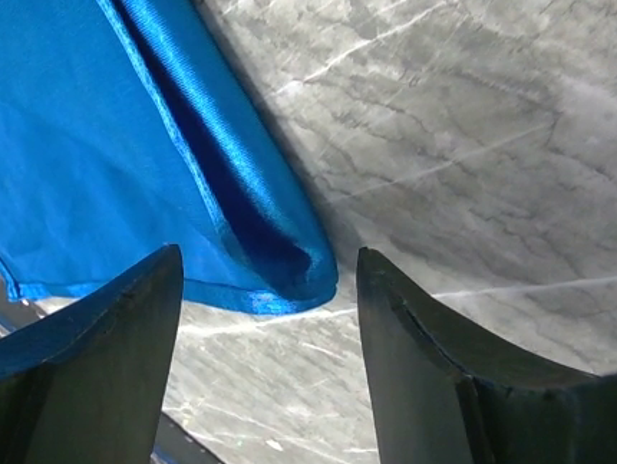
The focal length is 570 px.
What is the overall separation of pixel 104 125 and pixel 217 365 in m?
0.135

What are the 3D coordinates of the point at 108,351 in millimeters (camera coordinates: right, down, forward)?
(-32, 19, 91)

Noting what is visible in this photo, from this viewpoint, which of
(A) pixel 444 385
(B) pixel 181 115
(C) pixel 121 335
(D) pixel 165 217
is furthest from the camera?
(D) pixel 165 217

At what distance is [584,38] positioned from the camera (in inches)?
4.05

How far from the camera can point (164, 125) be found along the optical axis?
0.511ft

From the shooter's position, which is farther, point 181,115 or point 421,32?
point 181,115

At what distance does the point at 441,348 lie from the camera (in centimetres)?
8.4

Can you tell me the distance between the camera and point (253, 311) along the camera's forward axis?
0.631 ft

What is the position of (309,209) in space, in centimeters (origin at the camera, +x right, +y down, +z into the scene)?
(0.0, -0.7, 16.2)

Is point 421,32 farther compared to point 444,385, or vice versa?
point 421,32

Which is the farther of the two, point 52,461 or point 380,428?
point 380,428

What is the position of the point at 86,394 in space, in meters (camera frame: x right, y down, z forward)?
(-0.032, 0.023, 0.082)

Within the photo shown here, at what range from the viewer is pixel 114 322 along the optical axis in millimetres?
95

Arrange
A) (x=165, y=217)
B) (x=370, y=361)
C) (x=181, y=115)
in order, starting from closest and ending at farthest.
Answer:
(x=370, y=361), (x=181, y=115), (x=165, y=217)

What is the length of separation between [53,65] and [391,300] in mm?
133

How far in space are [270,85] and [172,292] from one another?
0.058 m

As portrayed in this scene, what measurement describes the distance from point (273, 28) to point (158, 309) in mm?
71

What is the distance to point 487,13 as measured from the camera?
0.108 metres

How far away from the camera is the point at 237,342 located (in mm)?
244

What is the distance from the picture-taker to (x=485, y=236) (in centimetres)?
14.3

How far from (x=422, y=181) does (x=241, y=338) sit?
0.127 metres

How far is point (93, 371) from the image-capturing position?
8.5 centimetres

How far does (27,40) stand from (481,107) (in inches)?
5.49
